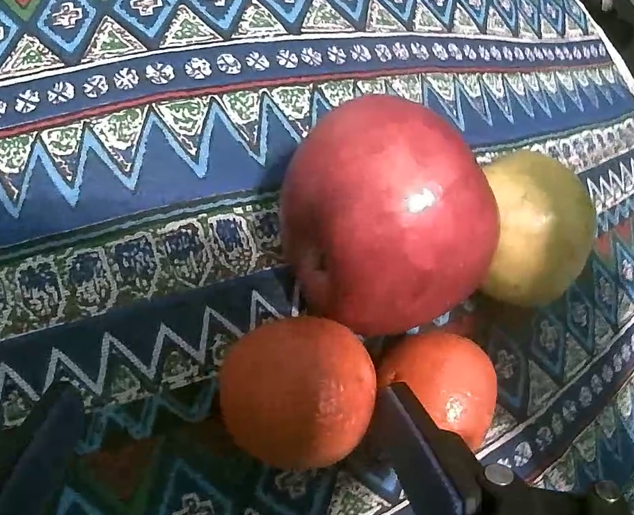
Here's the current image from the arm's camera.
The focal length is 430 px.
the spot at x=27, y=451 vs the spot at x=113, y=239 closest - the spot at x=27, y=451
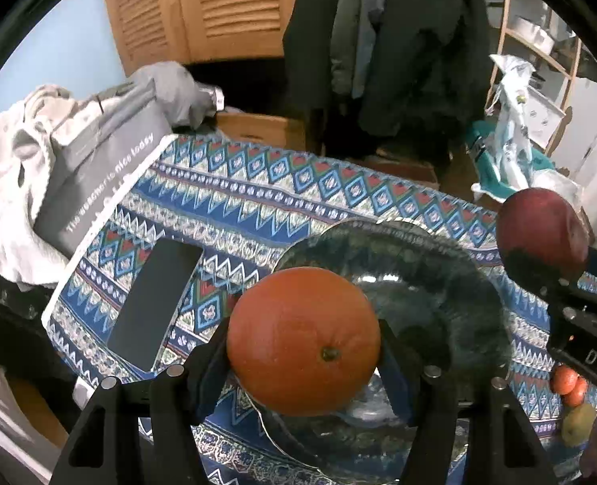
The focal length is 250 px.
the spot at x=98, y=332 vs the spot at x=112, y=235 closest - the spot at x=98, y=332
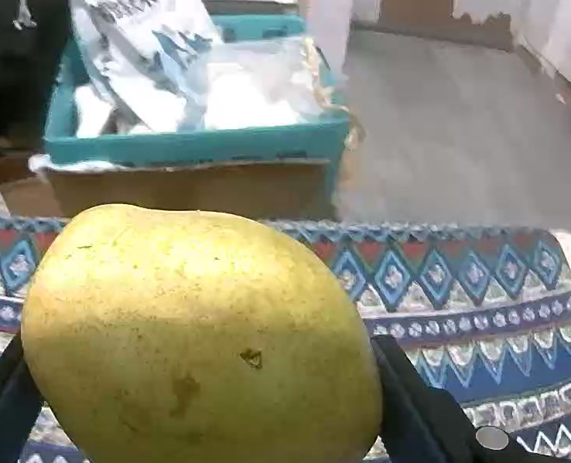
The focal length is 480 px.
the spot at x=123, y=158 vs the spot at x=271, y=410 closest - the spot at x=271, y=410
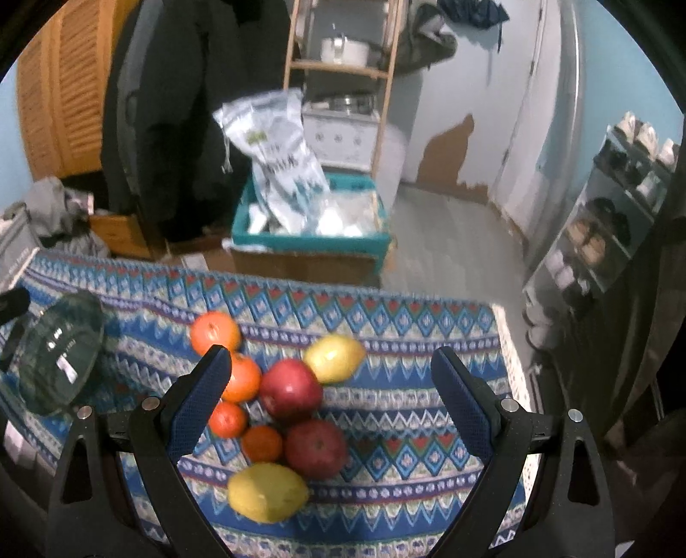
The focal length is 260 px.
the spot at x=481, y=201 vs the spot at x=326, y=505 closest - the spot at x=326, y=505
